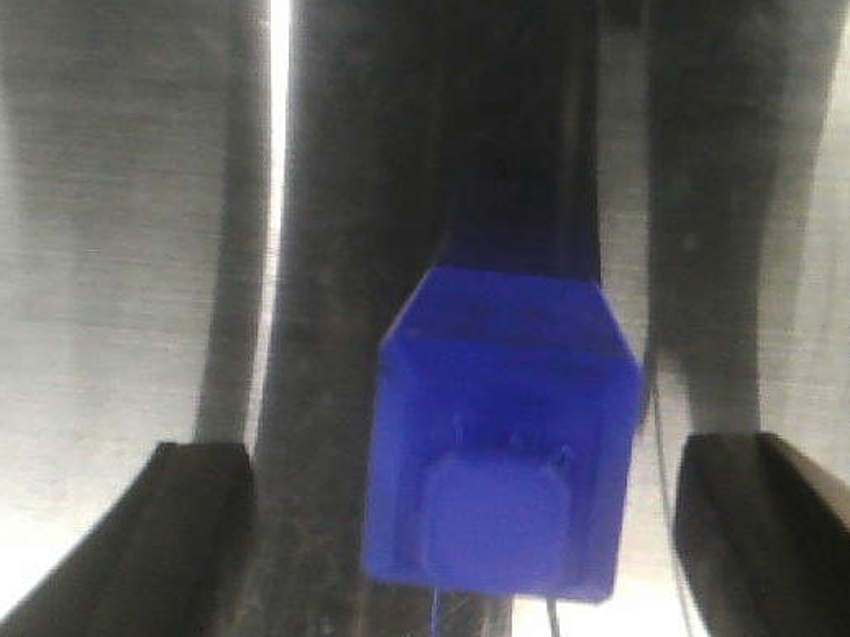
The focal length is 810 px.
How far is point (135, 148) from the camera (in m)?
0.189
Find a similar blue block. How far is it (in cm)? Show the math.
Position in the image: (509, 376)
Edge pixels: (374, 420), (630, 447)
Span in the image = √((630 − 374)² + (447 − 420)²) = 257 px
Real span ≈ 4.0 cm
Distance = focal length × real span ÷ span in the image = 810 × 4.0 ÷ 257 = 12.6 cm
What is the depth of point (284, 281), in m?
0.192
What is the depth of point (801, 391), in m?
0.190
